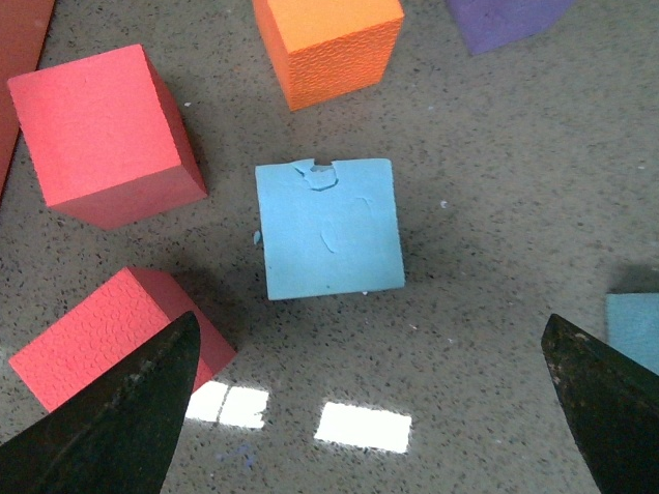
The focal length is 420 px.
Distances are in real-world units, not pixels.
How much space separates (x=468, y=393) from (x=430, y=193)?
0.12 m

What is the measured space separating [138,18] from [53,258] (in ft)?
0.49

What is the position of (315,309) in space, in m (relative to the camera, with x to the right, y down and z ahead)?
(-0.008, 0.035, 0.230)

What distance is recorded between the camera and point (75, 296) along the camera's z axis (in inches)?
8.63

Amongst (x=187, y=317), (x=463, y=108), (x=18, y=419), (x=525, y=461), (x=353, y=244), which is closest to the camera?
(x=187, y=317)

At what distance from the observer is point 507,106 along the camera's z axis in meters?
0.26

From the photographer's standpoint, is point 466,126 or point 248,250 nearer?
point 248,250

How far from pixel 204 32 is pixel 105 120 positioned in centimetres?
10.9

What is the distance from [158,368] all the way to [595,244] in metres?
0.27

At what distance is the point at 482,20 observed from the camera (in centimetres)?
24.4

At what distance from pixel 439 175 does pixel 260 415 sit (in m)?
0.17

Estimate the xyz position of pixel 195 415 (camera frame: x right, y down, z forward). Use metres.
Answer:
(-0.071, 0.090, 0.217)

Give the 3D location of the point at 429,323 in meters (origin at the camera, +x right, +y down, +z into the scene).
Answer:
(0.057, 0.044, 0.237)

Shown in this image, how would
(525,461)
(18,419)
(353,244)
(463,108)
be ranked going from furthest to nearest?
(463,108) → (525,461) → (18,419) → (353,244)

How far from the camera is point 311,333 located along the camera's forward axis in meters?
0.23

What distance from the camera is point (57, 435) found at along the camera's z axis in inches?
2.41

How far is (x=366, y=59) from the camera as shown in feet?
0.72

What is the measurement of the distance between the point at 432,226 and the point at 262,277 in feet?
0.34

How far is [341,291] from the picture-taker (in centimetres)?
17.5

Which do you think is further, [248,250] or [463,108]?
[463,108]

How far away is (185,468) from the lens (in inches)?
8.36

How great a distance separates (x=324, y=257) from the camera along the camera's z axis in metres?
0.18

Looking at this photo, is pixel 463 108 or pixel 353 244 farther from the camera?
pixel 463 108
